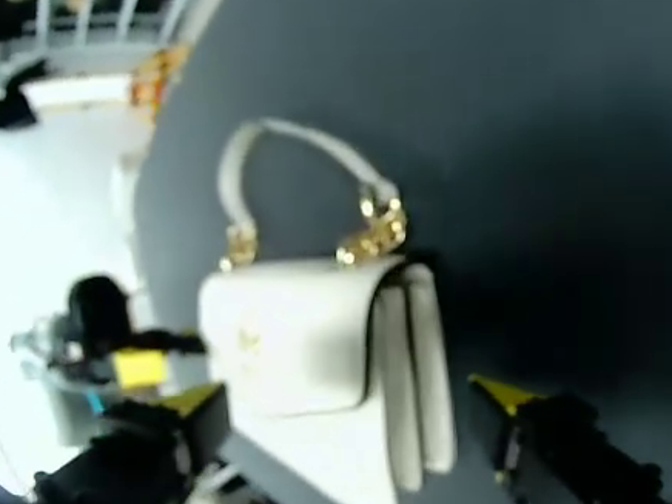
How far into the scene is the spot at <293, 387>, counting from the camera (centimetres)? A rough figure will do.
About 16 centimetres.

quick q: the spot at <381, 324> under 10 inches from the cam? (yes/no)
Yes.

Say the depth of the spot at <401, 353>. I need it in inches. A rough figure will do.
About 5 inches.

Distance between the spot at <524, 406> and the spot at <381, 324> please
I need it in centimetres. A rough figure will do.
About 7 centimetres.

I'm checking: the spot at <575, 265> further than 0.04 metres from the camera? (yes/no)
Yes.

